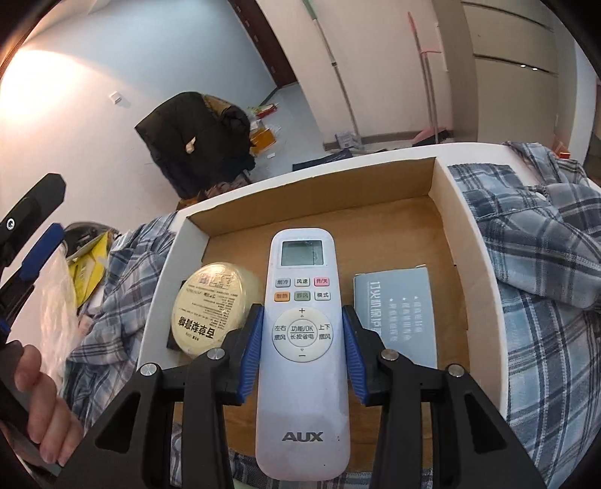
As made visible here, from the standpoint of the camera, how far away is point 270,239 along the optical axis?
203mm

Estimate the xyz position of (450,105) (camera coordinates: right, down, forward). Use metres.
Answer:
(0.925, -0.890, 0.979)

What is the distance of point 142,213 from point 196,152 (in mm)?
750

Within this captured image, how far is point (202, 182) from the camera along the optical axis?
52.43 inches

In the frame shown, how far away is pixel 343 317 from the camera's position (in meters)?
0.106

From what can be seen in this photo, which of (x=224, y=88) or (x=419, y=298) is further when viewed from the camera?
(x=224, y=88)

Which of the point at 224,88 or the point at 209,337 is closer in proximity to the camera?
the point at 209,337

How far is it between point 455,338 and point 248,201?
0.613ft

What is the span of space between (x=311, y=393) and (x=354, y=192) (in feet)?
0.467

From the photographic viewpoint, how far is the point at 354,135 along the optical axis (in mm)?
1381

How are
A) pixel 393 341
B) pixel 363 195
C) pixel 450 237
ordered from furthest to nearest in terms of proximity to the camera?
pixel 363 195 > pixel 450 237 > pixel 393 341

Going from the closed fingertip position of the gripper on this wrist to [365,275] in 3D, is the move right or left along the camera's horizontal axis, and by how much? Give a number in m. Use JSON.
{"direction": "right", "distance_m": 0.038}

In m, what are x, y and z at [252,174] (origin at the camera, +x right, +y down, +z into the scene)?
(-0.374, -0.616, 1.772)

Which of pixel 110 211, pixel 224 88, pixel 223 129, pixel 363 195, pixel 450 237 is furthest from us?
pixel 224 88

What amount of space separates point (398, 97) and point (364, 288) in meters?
1.457

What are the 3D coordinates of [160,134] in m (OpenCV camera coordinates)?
(-0.794, -0.663, 1.021)

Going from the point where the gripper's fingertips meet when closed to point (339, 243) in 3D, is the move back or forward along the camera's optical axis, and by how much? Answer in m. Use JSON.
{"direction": "forward", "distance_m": 0.045}

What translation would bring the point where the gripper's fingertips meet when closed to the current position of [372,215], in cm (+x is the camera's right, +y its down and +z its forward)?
(5.6, -6.5, 4.5)

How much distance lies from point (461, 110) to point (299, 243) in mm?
1367

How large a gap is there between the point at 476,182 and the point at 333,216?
0.138 metres

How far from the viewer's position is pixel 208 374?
0.207 feet

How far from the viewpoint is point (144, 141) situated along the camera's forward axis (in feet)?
3.419

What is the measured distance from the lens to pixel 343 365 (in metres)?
0.092

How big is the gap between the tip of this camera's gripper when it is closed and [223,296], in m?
0.047

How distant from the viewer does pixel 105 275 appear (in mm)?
307

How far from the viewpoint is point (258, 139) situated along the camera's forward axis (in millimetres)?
1887

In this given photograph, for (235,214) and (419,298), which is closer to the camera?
(419,298)
